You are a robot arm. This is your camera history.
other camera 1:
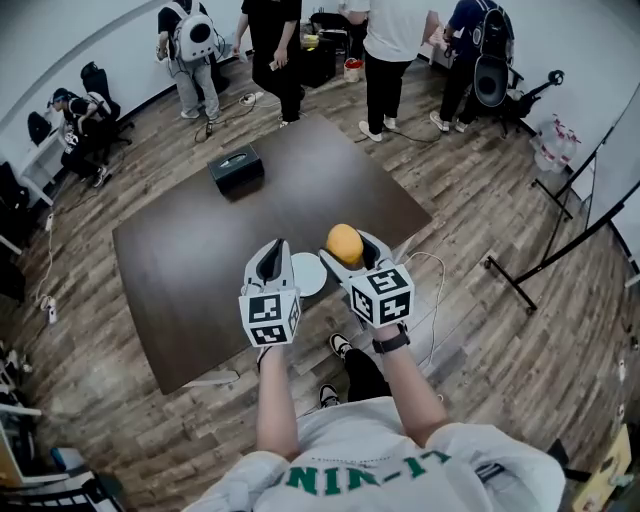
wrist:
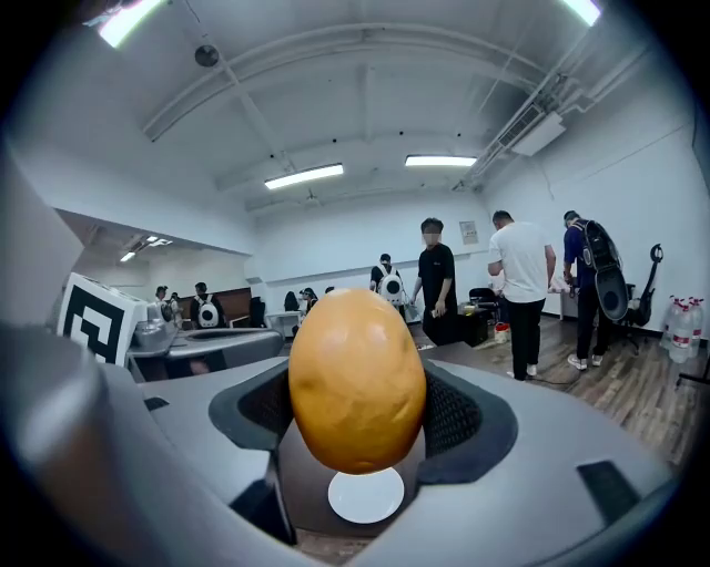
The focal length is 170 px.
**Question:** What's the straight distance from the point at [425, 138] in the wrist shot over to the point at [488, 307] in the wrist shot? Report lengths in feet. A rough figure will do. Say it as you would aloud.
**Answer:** eight feet

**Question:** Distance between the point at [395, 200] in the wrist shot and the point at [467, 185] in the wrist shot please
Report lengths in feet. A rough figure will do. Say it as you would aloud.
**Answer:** five feet

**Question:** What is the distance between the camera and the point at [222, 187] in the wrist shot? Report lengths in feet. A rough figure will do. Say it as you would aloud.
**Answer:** seven feet

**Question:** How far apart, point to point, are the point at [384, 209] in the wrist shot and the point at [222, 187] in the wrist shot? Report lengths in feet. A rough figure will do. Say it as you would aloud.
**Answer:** nine feet

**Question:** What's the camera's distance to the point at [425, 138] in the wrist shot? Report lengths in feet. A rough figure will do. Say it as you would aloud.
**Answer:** six feet

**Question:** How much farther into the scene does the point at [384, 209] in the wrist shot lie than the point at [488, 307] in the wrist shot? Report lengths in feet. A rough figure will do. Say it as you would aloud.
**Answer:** three feet

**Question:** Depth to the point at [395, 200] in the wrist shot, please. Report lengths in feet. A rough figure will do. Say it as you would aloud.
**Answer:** nine feet

